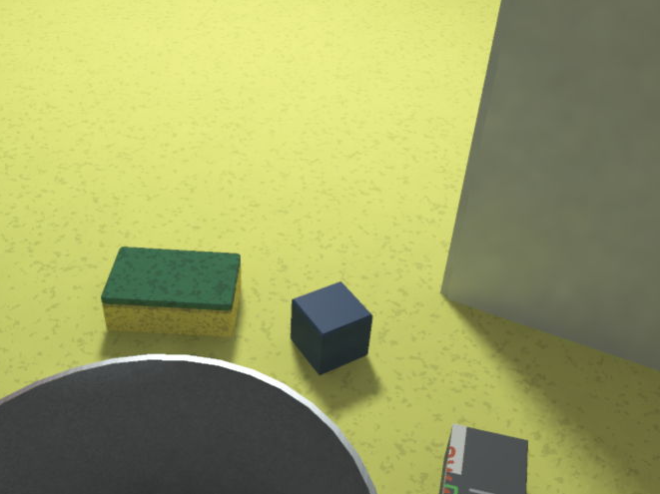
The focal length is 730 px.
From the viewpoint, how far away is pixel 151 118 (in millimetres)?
769

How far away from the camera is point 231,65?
0.879m

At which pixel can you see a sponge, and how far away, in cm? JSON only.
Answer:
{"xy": [173, 291], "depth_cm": 51.5}

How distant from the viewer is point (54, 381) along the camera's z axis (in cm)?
34.3

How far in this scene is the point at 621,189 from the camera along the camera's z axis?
18.25 inches

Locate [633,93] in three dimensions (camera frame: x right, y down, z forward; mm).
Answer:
(177, -90, 428)

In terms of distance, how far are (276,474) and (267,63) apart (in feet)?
1.998

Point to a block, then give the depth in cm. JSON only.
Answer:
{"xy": [330, 327], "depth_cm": 48.5}

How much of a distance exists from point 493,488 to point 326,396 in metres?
0.134

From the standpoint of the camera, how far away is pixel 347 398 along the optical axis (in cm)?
49.1

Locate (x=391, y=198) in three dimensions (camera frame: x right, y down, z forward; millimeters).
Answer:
(57, -45, 681)

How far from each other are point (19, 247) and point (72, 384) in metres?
0.282

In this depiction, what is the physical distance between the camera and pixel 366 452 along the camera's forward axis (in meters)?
0.457

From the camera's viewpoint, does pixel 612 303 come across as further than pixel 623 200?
Yes

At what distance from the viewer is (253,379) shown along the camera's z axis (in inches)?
13.89

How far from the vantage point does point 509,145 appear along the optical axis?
48.0 cm
